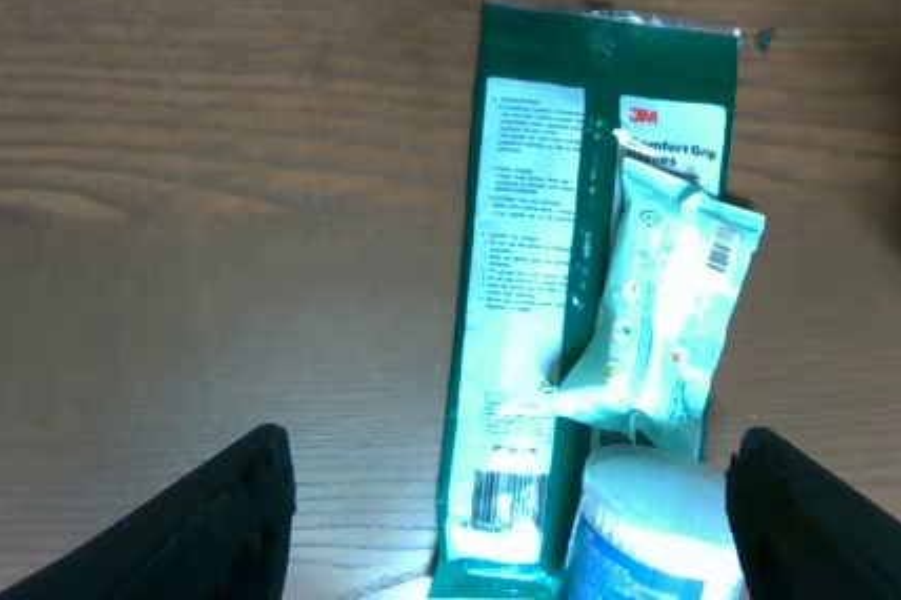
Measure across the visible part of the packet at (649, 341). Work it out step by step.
True size ≈ 12.5 cm
Edge pixels: (623, 430), (696, 186)
Size in pixels = √((696 - 623)² + (430 - 186)²) = 255 px
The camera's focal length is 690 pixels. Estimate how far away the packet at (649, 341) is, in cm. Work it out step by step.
Depth = focal length × true size / size in pixels = 690 × 12.5 / 255 = 33.8 cm
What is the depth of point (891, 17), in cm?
39.4
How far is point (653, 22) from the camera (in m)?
0.37
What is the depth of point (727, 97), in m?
0.37
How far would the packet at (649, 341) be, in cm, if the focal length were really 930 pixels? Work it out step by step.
Depth = focal length × true size / size in pixels = 930 × 12.5 / 255 = 45.6 cm
